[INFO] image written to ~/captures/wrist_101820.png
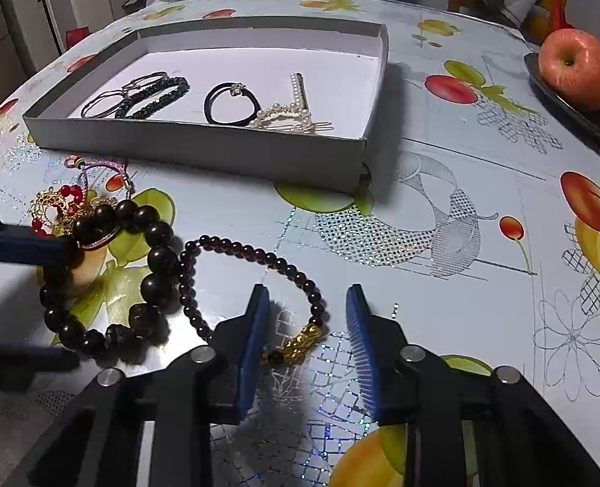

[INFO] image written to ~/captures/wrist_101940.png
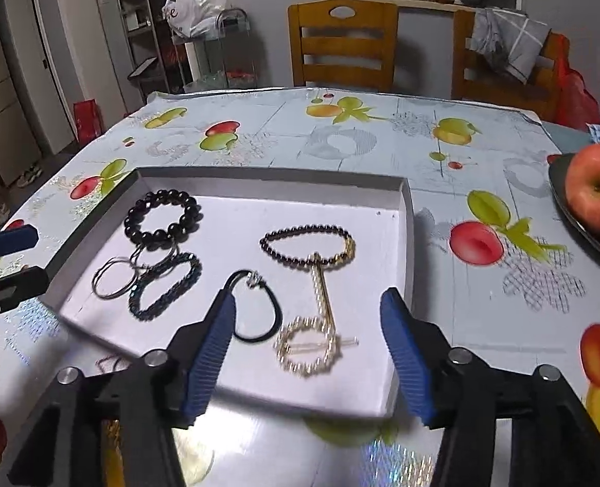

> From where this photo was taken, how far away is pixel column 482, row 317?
About 20 centimetres.
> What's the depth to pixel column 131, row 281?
I'd estimate 25 centimetres.
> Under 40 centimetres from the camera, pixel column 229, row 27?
no
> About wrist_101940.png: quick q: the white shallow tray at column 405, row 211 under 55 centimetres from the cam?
yes
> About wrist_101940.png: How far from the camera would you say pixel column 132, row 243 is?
About 28 centimetres.
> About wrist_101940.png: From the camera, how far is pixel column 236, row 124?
Its depth is about 45 centimetres.
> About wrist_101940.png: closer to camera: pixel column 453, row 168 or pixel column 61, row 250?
The nearer one is pixel column 61, row 250.
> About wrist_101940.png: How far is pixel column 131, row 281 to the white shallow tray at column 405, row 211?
About 24 centimetres apart.
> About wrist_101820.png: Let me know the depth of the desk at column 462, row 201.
Close to 16 centimetres.
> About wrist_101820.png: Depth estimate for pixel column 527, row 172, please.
18 centimetres from the camera.
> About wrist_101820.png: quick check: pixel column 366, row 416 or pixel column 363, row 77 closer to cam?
Pixel column 366, row 416 is nearer the lens.
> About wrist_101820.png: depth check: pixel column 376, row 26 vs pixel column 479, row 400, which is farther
Pixel column 376, row 26 is farther.
